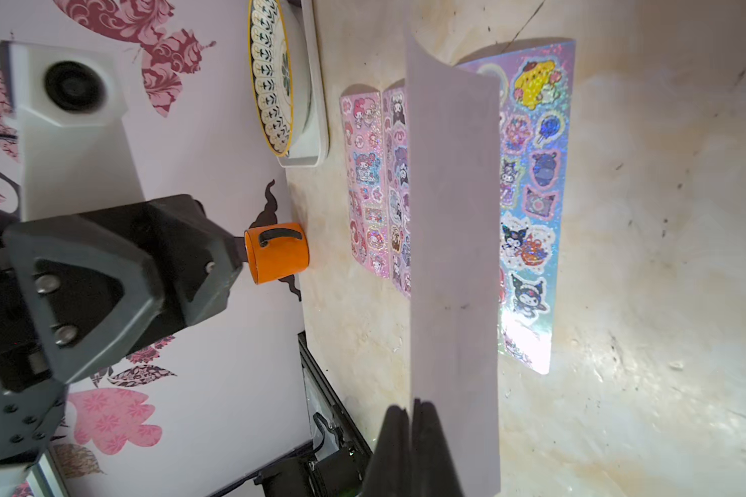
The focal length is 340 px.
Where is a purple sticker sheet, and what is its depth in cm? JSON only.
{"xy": [535, 73], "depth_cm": 17.3}
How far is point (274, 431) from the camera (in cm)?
77.9
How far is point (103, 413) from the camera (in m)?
0.586
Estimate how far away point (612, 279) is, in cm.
15.9
